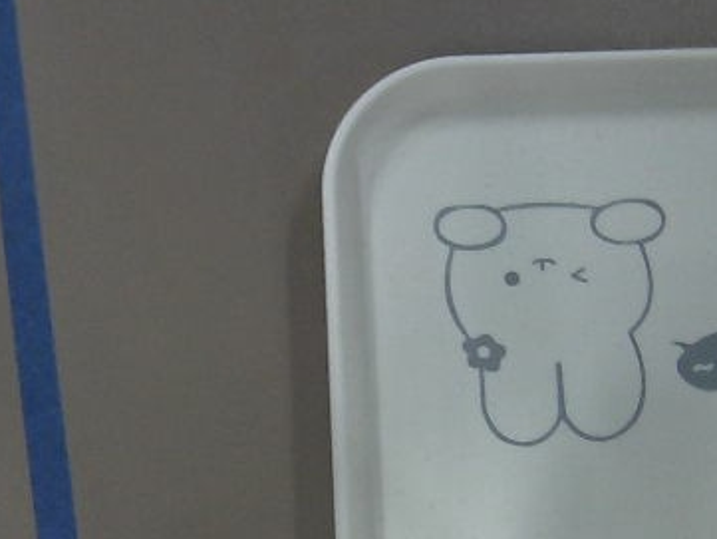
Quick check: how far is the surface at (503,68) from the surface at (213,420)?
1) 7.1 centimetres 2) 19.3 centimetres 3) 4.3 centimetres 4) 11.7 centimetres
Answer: 4
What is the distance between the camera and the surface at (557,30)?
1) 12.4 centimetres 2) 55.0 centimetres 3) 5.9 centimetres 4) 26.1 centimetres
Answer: 4
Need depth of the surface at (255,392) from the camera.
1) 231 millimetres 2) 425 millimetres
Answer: 1
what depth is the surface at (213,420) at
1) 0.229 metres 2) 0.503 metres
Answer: 1
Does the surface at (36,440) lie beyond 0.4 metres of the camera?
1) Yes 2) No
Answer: 2
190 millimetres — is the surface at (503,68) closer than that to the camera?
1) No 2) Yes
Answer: 1
